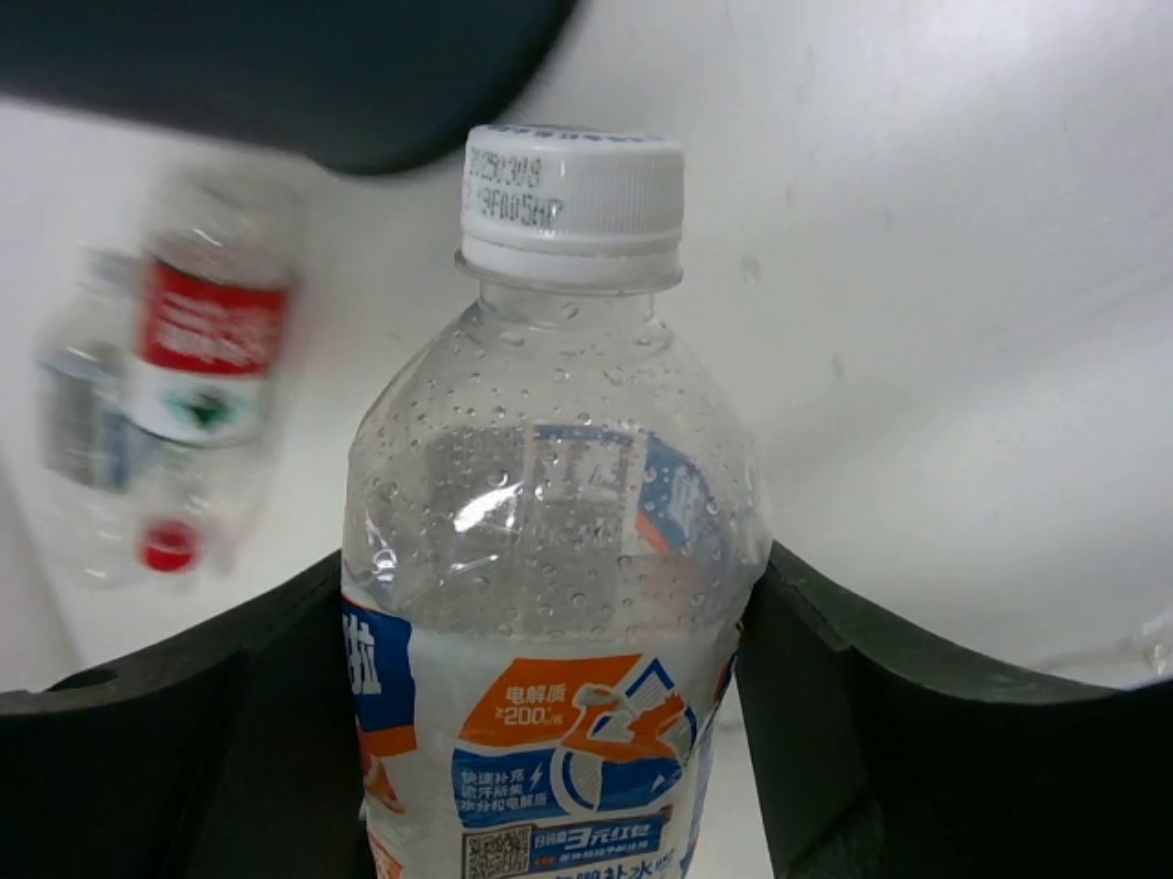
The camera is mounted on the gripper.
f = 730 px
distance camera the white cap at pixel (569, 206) Maybe 3.8 inches.
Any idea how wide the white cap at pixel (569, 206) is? Something like 0.8 inches.
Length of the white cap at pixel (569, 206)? It comes to about 1.3 inches.
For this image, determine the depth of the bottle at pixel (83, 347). 15.1 inches, roughly.
